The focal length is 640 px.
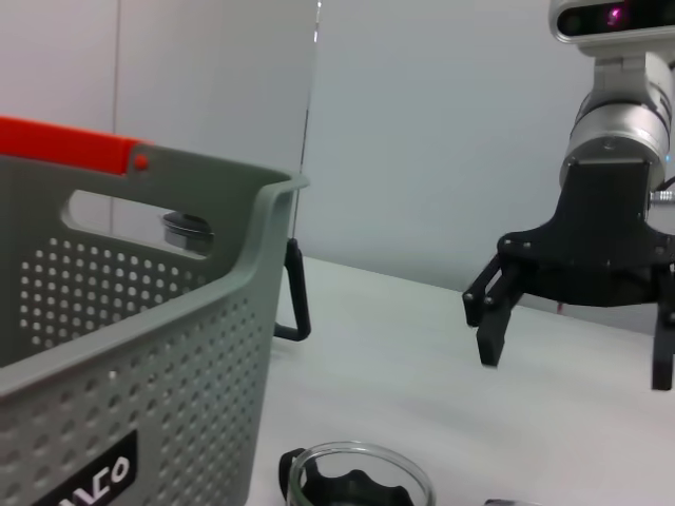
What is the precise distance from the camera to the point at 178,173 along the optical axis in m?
0.38

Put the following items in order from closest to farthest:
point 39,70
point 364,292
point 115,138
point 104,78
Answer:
point 115,138 < point 39,70 < point 104,78 < point 364,292

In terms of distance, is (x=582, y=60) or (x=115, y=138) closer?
(x=115, y=138)

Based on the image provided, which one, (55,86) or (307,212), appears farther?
(307,212)

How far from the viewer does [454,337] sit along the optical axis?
0.68 m

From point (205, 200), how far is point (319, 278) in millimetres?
458

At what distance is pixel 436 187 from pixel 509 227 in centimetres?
11.2

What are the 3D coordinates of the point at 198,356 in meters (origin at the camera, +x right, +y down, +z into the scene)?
(-0.054, 0.041, 0.262)

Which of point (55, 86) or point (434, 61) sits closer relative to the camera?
point (55, 86)

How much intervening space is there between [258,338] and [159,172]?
132mm

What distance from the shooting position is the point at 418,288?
0.84 metres

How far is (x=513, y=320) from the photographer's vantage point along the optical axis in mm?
759

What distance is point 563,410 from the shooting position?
1.796ft

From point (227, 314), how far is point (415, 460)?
0.744 feet

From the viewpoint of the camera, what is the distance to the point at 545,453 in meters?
0.47

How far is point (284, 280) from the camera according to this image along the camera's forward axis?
77.7 cm

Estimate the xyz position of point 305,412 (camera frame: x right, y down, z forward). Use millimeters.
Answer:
(-19, 118, 486)

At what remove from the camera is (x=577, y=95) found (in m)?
0.81

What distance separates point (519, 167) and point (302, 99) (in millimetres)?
311

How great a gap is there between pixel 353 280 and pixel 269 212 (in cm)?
55.9

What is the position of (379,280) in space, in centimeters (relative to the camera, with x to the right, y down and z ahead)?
(6.4, 3.1, 84.8)

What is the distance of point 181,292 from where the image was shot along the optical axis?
396mm

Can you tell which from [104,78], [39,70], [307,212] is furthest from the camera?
[307,212]
